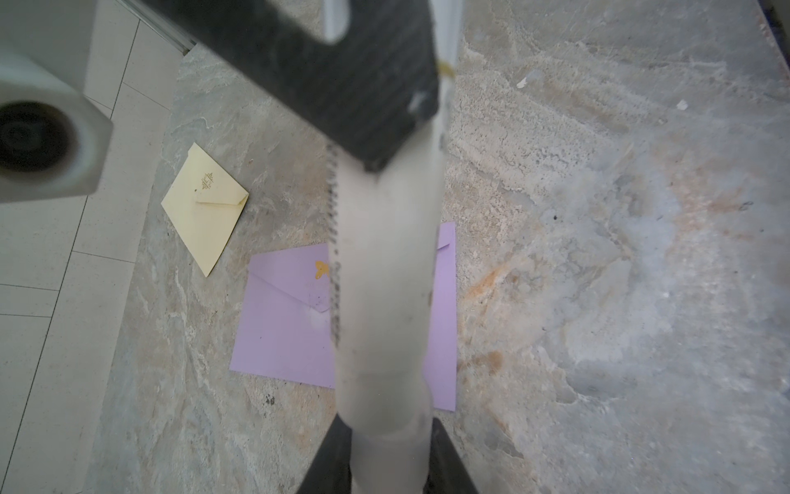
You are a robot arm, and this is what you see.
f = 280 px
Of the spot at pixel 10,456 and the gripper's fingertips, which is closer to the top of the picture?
the gripper's fingertips

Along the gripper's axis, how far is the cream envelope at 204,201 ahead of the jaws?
0.313 m

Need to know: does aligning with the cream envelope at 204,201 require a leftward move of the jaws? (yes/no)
yes

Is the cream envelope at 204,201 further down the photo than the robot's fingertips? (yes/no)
no

